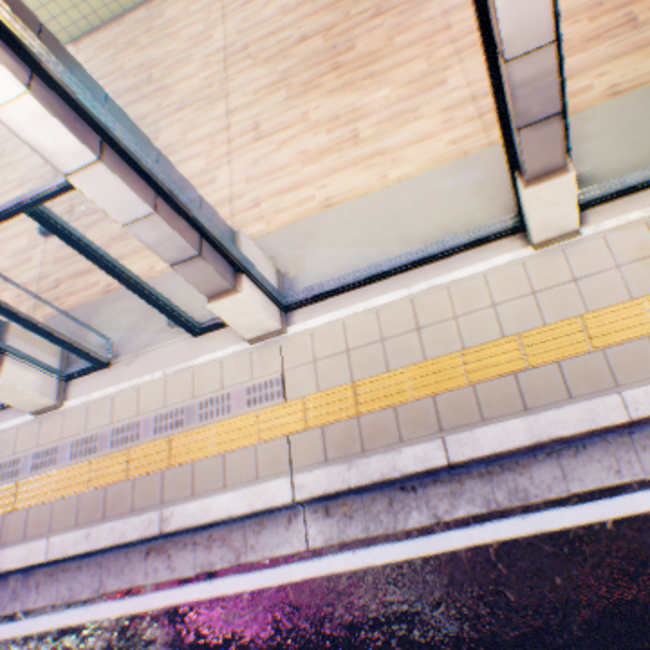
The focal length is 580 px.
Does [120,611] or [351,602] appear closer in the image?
[351,602]

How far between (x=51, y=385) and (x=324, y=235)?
3.53 m

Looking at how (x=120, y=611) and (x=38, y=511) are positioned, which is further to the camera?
(x=38, y=511)

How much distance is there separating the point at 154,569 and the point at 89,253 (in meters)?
2.99

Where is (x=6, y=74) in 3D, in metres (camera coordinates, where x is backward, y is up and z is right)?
(-3.30, 1.38, -1.76)

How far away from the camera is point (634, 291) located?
4588mm

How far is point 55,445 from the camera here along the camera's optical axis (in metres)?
6.47

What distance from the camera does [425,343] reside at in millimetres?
5147

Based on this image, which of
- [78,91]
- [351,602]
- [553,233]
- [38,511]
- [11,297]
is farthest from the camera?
[11,297]

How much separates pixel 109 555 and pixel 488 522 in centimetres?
374

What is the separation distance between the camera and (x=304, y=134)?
713cm

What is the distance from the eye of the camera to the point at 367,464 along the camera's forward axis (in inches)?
191

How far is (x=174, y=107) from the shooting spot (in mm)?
8581

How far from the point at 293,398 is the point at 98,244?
402cm

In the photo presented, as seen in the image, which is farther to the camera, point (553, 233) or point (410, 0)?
point (410, 0)

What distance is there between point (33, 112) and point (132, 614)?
4.37m

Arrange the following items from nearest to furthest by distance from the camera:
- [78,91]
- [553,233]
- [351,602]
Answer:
[78,91], [351,602], [553,233]

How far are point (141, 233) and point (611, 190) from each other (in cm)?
395

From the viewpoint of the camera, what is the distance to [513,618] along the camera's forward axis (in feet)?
13.4

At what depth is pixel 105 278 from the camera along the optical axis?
7.44 metres

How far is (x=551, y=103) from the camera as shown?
3847 mm

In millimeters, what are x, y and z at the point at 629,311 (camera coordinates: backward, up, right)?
(-4534, 103, 2421)

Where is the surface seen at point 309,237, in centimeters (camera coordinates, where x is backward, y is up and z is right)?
(-631, 94, -16)
